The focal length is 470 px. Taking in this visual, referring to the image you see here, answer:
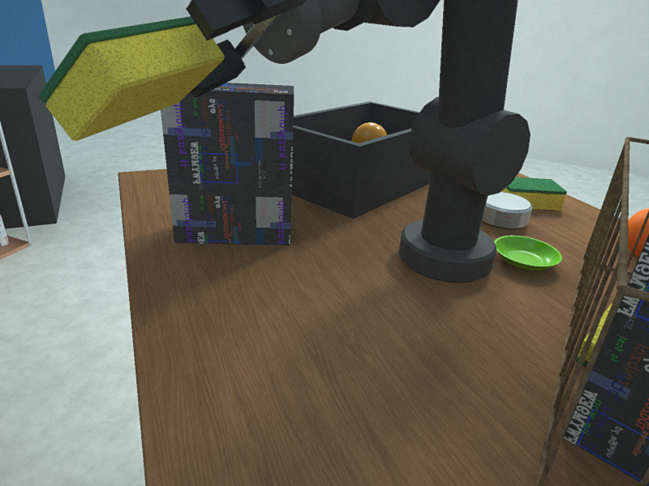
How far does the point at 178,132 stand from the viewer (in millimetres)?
583

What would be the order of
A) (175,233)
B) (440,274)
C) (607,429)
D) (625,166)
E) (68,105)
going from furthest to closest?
(175,233), (440,274), (625,166), (607,429), (68,105)

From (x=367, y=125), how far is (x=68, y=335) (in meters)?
1.220

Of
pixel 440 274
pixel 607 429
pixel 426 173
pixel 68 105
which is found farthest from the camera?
pixel 426 173

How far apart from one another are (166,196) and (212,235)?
198 mm

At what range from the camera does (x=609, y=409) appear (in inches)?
14.04

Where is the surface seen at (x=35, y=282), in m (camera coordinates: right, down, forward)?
(-1.077, 0.146, 1.750)

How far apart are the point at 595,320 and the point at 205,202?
0.473m

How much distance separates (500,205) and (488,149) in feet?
0.842

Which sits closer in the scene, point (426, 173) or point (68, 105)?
point (68, 105)

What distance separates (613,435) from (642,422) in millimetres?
26

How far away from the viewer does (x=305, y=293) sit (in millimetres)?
561

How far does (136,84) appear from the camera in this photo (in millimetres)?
286

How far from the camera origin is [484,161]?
52.6 centimetres

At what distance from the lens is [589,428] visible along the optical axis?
373 millimetres

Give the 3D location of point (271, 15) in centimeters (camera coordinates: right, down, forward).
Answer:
(-3.8, -16.4, 33.9)

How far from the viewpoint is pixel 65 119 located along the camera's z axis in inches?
12.08

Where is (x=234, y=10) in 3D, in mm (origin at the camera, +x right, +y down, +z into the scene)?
(-60, -155, 313)

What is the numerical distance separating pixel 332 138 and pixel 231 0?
42.9cm

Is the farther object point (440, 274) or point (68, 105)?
point (440, 274)

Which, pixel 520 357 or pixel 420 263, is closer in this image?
pixel 520 357

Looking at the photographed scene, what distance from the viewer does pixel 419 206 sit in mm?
820

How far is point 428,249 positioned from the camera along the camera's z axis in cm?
60.5
